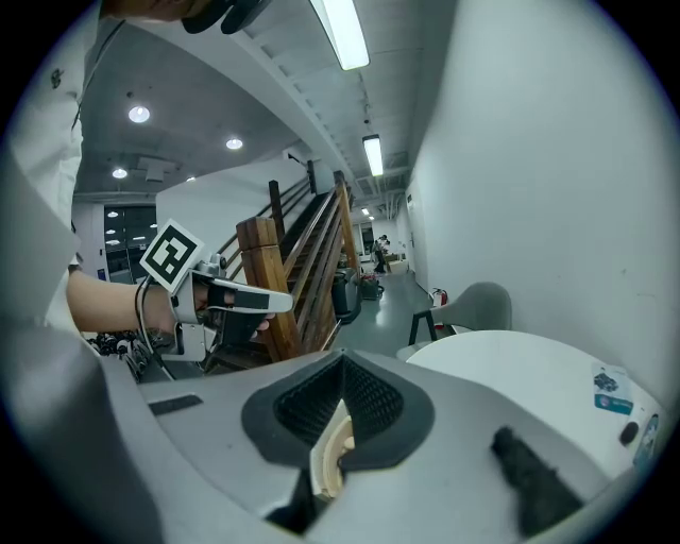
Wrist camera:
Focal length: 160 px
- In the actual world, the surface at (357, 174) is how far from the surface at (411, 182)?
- 1.18 meters.
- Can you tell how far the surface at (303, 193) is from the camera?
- 4.05 meters.
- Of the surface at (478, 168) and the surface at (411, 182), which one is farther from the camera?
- The surface at (411, 182).
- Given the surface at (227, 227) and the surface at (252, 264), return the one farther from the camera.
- The surface at (227, 227).
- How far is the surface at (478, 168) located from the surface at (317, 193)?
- 4.70 meters.
